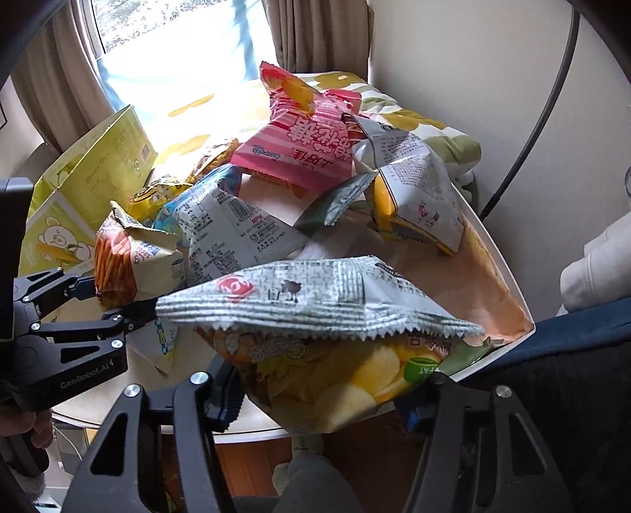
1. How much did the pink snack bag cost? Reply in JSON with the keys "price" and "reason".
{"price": null, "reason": "The photo doesn't show what the bag cost."}
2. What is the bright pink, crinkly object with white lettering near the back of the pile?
A snack bag.
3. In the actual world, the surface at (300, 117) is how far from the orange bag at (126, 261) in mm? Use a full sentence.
The estimated distance from the orange bag at (126, 261) to the surface at (300, 117) is 155 mm.
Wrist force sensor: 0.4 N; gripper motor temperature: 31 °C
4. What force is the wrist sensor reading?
0.4 N
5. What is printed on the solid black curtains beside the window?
The curtains are beige-brown, not black.
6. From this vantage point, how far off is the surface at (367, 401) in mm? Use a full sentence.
The surface at (367, 401) lies at roughly 67 mm from the camera.
